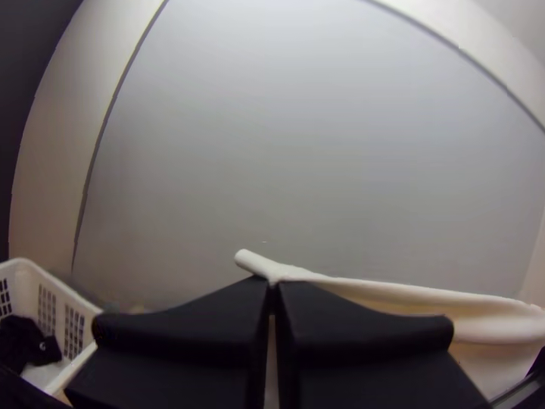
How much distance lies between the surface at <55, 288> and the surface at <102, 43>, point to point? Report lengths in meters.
approx. 0.737m

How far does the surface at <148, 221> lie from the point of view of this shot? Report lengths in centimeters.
approx. 58.1cm

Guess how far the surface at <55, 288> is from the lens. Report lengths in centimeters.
approx. 51.3cm

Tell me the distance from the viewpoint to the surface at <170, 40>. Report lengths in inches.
approx. 22.6in

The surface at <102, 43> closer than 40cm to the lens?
nope

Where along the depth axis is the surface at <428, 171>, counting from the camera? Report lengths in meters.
approx. 0.581m

